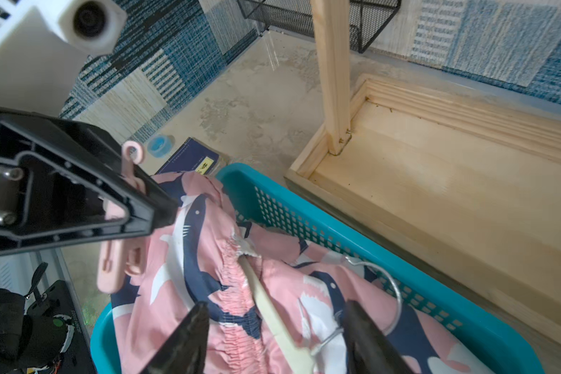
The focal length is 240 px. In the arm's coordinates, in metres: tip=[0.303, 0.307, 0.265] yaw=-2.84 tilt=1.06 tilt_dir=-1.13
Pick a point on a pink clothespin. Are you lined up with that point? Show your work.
Pink clothespin: at (111, 265)
Where the gripper would land if it went straight down: (312, 334)
Error right in the image ≈ -0.100 m
Error up in the image ≈ 0.027 m
Image right, in the arm's axes = (cos(yaw), sin(yaw)) = (cos(-2.84), sin(-2.84)) = (-0.955, -0.297)
Image up, in the arm's axes = (-sin(yaw), cos(yaw)) = (0.297, -0.955)
Move = error right × image right + error up × image up = -0.100 × (-0.955, -0.297) + 0.027 × (0.297, -0.955) = (0.104, 0.004) m
Target = tip + move = (0.303, 0.307) + (0.104, 0.004) = (0.407, 0.311) m
Length of the move = √(0.104² + 0.004²) = 0.104 m
Lined up (within 0.02 m)? 0.104 ≥ 0.02, so no
